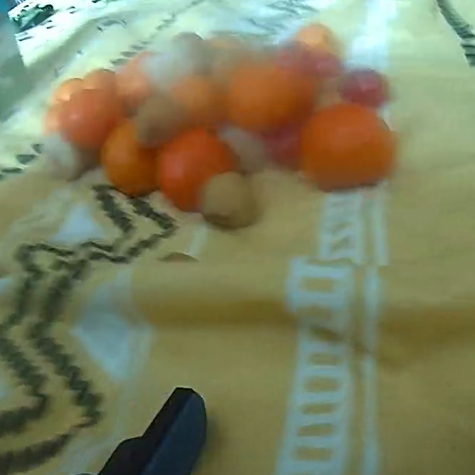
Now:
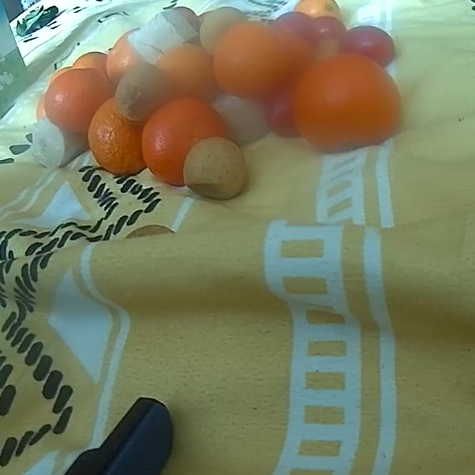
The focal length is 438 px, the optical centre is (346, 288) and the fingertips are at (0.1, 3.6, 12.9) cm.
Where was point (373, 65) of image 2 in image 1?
[372, 113]
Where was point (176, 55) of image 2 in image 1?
[188, 86]
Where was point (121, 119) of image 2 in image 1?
[136, 146]
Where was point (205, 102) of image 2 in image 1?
[215, 134]
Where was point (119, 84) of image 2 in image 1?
[135, 112]
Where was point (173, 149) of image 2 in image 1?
[187, 179]
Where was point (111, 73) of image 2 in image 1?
[121, 95]
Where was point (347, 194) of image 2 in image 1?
[347, 233]
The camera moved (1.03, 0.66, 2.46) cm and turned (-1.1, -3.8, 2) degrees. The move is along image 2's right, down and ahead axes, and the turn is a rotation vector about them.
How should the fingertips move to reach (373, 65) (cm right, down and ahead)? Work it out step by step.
In image 1: (372, 113)
Lens distortion: too large to triangulate
Depth by eye ≈ 16.1 cm
Right of the camera ≈ 1.1 cm
Down from the camera ≈ -9.1 cm
From the fingertips = (right, down, depth) - fingertips = (1.1, -9.1, 16.1) - (0.1, 3.6, 12.9) = (1.0, -12.7, 3.2) cm
Between the fingers? no
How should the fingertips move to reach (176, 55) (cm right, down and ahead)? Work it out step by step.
In image 1: (188, 86)
Lens distortion: too large to triangulate
Depth by eye ≈ 18.4 cm
Right of the camera ≈ -8.5 cm
Down from the camera ≈ -11.7 cm
From the fingertips = (right, down, depth) - fingertips = (-8.5, -11.7, 18.4) - (0.1, 3.6, 12.9) = (-8.6, -15.3, 5.5) cm
Between the fingers? no
